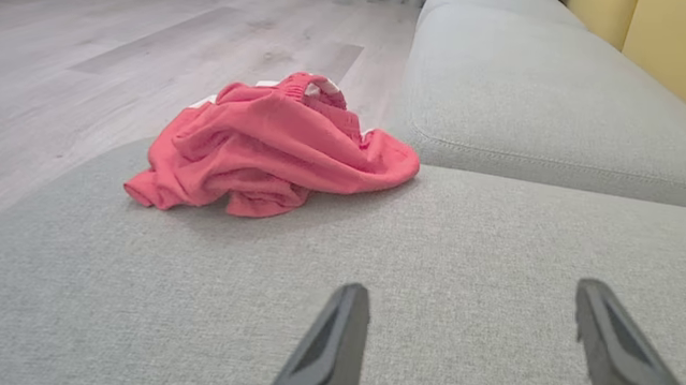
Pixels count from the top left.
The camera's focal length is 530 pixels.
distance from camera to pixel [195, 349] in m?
0.262 meters.
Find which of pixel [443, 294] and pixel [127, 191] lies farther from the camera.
Pixel [127, 191].
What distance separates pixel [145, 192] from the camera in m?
0.381 meters.
